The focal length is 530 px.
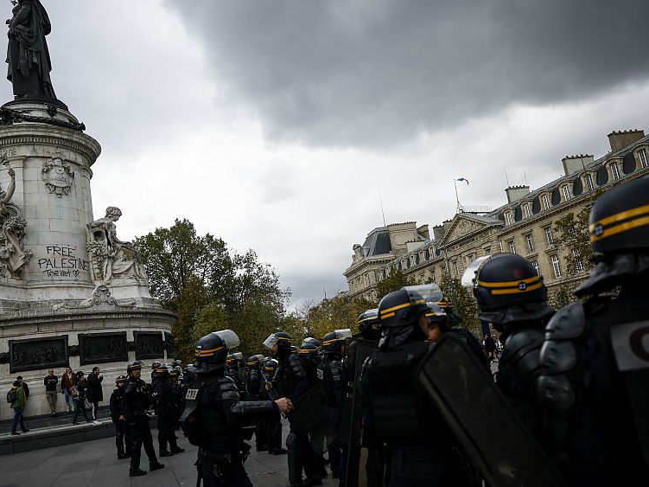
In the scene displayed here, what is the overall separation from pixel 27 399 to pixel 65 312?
10.6ft

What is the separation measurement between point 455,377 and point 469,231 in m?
61.0

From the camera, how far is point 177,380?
14.8 m

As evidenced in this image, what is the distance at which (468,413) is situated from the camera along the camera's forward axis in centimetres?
229

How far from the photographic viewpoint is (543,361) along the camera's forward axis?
7.01ft

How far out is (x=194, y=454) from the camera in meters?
11.9

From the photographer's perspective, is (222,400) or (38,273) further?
(38,273)

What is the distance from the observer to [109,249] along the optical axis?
2225 centimetres

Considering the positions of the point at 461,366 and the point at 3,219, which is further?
the point at 3,219

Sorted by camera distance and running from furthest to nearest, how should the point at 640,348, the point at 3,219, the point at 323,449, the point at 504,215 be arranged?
the point at 504,215, the point at 3,219, the point at 323,449, the point at 640,348

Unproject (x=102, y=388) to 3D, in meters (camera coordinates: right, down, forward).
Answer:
(-8.07, 5.28, 18.84)

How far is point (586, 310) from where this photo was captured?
2.18 metres

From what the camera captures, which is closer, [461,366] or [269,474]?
[461,366]

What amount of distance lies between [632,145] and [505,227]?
16.1m

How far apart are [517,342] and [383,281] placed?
47823 mm

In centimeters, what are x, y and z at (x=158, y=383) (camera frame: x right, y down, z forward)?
(-360, 304, 1135)

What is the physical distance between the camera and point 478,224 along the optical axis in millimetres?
60079

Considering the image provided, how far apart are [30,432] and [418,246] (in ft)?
221

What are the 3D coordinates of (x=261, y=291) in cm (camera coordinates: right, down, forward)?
(-557, 419, 4664)

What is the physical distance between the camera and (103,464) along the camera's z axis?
11195mm

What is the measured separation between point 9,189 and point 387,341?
21.4m

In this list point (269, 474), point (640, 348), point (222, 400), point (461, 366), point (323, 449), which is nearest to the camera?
point (640, 348)

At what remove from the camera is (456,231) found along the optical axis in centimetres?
6350
